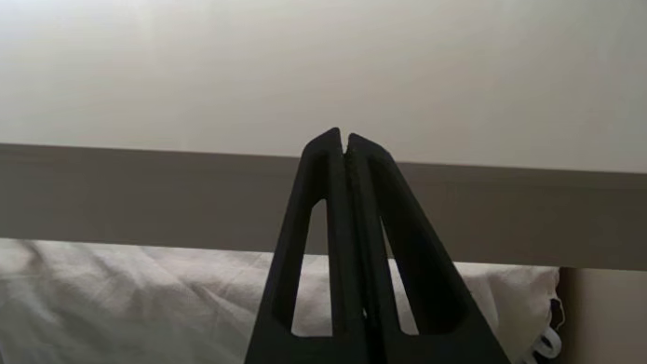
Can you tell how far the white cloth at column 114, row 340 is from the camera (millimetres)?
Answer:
724 mm, roughly.
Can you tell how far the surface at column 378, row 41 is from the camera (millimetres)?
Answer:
488 mm, roughly.
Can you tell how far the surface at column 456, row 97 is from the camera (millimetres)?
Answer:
434 mm, roughly.
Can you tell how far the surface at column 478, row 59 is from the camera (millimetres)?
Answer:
473 mm, roughly.
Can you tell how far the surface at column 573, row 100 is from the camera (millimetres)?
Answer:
437 mm, roughly.
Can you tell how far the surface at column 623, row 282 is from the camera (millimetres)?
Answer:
619 mm, roughly.
